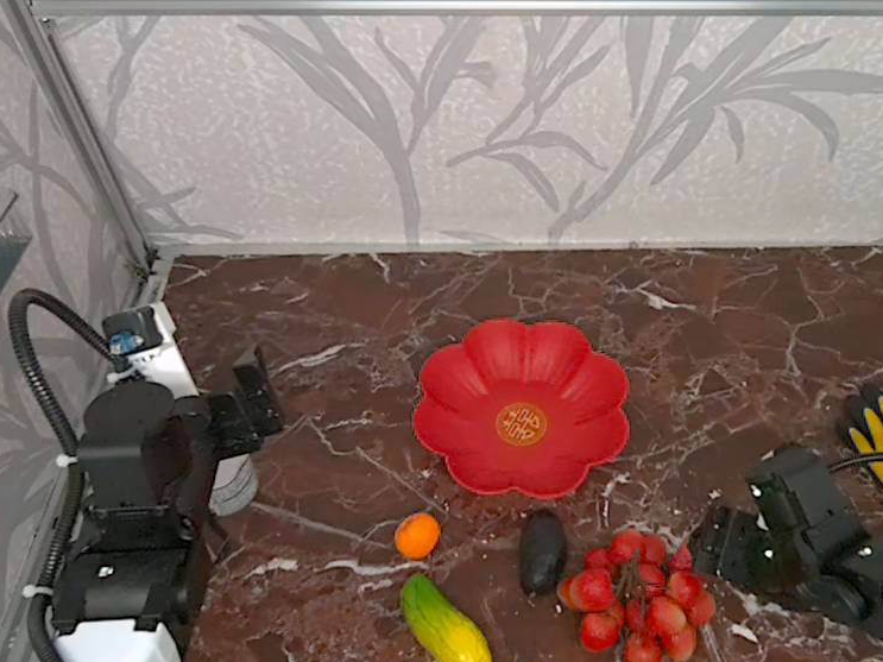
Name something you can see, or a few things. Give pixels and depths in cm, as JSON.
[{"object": "dark fake avocado", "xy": [543, 536], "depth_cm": 92.6}]
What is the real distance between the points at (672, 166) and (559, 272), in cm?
21.0
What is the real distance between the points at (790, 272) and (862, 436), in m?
0.286
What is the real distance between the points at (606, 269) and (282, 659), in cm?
64.7
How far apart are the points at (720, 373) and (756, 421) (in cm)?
7.9
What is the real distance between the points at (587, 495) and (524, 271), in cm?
35.6
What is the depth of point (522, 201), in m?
1.221
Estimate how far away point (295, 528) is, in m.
0.967
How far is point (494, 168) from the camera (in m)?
1.175
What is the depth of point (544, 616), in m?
0.906
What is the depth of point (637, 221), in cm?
124.6
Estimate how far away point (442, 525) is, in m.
0.969
